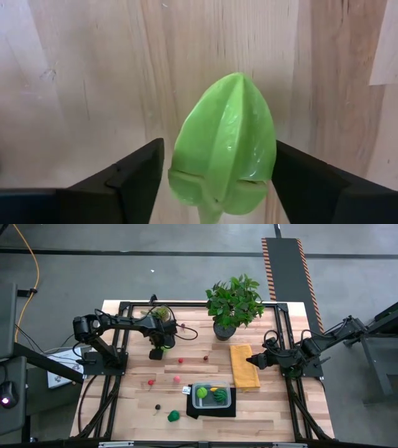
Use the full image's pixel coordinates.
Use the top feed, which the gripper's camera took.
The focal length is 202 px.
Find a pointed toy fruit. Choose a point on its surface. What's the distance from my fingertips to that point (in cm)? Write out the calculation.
Where the fingertips would meet: at (219, 149), depth ~ 11.0 cm
Pointed toy fruit: at (224, 146), depth ~ 8.5 cm
Forward = object depth - fingertip depth = 8.5 - 11.0 = -2.5 cm
Right of the fingertips ~ 0.0 cm
Down from the fingertips ~ -0.5 cm
Distance = sqrt(forward**2 + right**2 + down**2) = sqrt((-2.5)**2 + 0.0**2 + (-0.5)**2) = 2.5 cm
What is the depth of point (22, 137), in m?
0.125
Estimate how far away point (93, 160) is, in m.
0.132
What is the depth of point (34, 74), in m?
0.113
